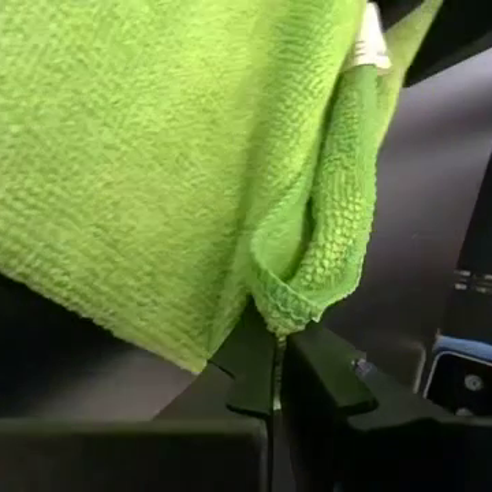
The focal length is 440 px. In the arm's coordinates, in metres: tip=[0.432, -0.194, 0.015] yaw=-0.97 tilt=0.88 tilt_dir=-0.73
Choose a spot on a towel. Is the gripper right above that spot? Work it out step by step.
Towel: pixel (122, 144)
Spot straight below the gripper: (224, 315)
Error right in the picture ≈ -0.032 m
Error up in the picture ≈ 0.044 m
Picture right, in the arm's axes = (cos(yaw), sin(yaw)) = (cos(-0.97), sin(-0.97)) = (0.565, -0.825)
Picture up, in the arm's axes = (-sin(yaw), cos(yaw)) = (0.825, 0.565)
Move = error right × picture right + error up × picture up = -0.032 × (0.565, -0.825) + 0.044 × (0.825, 0.565) = (0.018, 0.051) m
Target = tip + move = (0.432, -0.194) + (0.018, 0.051) = (0.450, -0.143) m
Length of the move = √(0.018² + 0.051²) = 0.054 m
Lined up (within 0.02 m)? 0.054 ≥ 0.02, so no
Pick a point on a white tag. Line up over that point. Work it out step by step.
White tag: pixel (371, 48)
Spot straight below the gripper: (224, 315)
Error right in the picture ≈ 0.043 m
Error up in the picture ≈ 0.074 m
Picture right, in the arm's axes = (cos(yaw), sin(yaw)) = (cos(-0.97), sin(-0.97)) = (0.565, -0.825)
Picture up, in the arm's axes = (-sin(yaw), cos(yaw)) = (0.825, 0.565)
Move = error right × picture right + error up × picture up = 0.043 × (0.565, -0.825) + 0.074 × (0.825, 0.565) = (0.085, 0.006) m
Target = tip + move = (0.432, -0.194) + (0.085, 0.006) = (0.517, -0.188) m
Length of the move = √(0.085² + 0.006²) = 0.085 m
Already lined up (within 0.02 m)? 0.085 ≥ 0.02, so no
